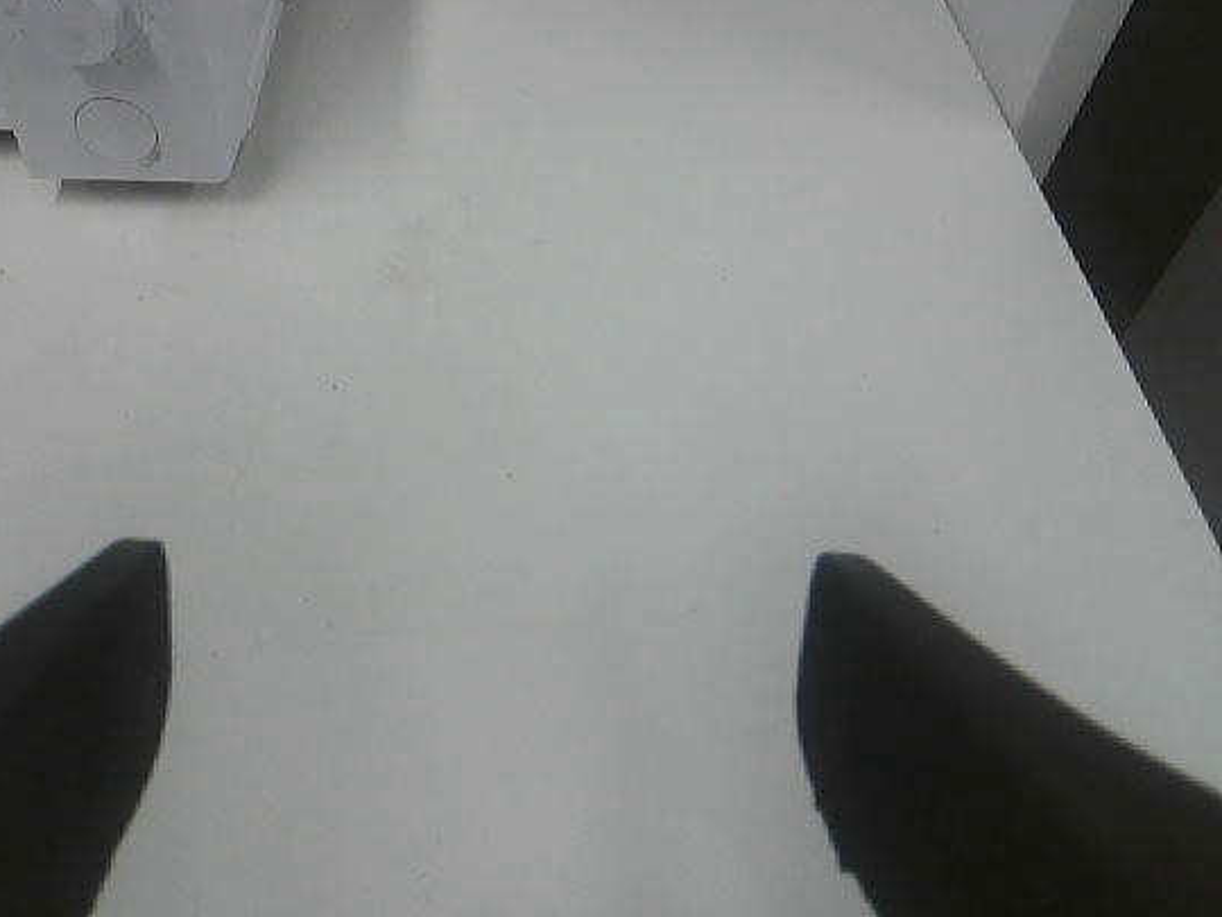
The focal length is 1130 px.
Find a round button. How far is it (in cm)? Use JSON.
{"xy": [116, 132], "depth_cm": 50.6}
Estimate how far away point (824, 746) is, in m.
0.12
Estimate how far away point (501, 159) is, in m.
0.56
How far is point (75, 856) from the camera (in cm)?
9.3
